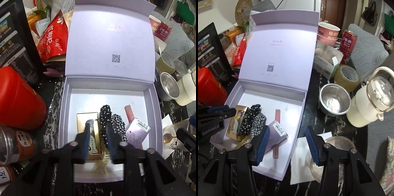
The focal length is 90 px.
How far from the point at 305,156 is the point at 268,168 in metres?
0.101

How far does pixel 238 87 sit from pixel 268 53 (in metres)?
0.145

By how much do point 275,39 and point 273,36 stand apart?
0.018m

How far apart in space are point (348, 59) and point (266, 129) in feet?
1.383

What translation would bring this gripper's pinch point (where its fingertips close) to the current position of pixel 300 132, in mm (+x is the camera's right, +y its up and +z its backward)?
(24, -50, -111)

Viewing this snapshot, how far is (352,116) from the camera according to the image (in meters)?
0.224

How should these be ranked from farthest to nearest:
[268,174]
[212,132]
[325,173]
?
[268,174]
[212,132]
[325,173]

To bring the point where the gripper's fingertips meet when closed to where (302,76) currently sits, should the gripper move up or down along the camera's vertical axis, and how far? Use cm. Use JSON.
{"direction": "up", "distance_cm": 9.9}

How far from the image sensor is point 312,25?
0.225 meters

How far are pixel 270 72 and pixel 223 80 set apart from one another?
8.72 inches

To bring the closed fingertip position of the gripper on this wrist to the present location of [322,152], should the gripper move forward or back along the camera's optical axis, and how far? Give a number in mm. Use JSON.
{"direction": "back", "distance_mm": 57}

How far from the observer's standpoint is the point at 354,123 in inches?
9.04

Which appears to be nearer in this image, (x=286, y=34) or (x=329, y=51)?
(x=286, y=34)

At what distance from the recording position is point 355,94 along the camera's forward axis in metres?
0.315

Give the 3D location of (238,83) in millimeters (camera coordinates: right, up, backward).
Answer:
(-184, 50, -260)

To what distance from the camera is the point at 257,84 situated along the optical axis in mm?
260

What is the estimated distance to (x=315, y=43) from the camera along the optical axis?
22.7 cm

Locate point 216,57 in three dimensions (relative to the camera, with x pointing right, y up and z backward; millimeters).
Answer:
(-271, 149, -209)

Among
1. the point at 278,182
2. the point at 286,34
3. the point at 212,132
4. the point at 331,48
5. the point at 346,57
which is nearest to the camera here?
the point at 212,132

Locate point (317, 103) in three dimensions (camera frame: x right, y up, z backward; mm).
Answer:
(68, -17, -288)

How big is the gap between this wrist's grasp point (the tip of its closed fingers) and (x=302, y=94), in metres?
0.136

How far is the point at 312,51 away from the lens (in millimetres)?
228

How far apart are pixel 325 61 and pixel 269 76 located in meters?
0.196

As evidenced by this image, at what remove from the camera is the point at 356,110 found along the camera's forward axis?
0.666 feet

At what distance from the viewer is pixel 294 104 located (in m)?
0.278

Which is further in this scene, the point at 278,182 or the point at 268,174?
the point at 278,182

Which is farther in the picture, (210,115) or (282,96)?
(282,96)
